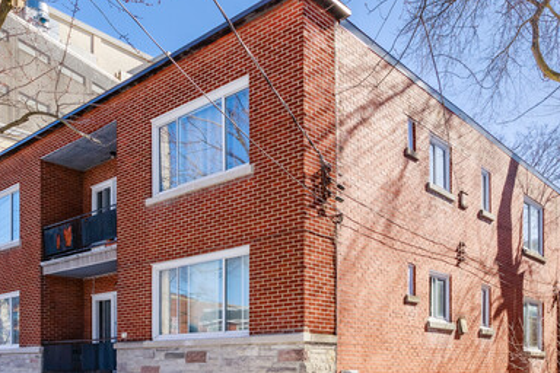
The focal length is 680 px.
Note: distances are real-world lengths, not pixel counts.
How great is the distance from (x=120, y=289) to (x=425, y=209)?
6527mm

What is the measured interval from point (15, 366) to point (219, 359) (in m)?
8.24

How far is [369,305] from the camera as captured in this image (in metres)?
11.9

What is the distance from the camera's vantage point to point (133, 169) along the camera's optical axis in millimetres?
13773

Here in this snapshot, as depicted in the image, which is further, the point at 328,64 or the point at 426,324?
the point at 426,324

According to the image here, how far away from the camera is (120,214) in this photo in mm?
13989

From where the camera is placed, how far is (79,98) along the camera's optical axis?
3639 centimetres

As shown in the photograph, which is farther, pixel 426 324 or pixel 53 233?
pixel 53 233

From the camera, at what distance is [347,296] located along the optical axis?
11.3 metres

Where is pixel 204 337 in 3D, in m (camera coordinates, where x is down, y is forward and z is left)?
(2.60, 11.57, 1.30)

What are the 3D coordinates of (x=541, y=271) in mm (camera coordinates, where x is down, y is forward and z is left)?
(2612, 20798, -7994)

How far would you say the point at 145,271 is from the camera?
13.0m

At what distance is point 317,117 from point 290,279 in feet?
8.77

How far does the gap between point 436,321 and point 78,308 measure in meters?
8.92

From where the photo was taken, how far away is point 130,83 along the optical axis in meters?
14.0

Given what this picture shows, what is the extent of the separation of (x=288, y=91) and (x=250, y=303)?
11.4 feet

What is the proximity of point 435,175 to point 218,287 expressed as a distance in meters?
6.07

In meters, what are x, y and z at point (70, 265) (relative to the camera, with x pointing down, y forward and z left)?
(1.83, 15.49, 4.83)

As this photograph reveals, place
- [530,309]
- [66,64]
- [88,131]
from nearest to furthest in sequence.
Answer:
1. [88,131]
2. [530,309]
3. [66,64]

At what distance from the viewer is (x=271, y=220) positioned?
10.8m

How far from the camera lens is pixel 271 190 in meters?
10.9

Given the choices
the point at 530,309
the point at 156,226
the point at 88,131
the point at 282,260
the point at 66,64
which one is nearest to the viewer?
the point at 282,260

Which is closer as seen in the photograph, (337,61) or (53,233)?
(337,61)
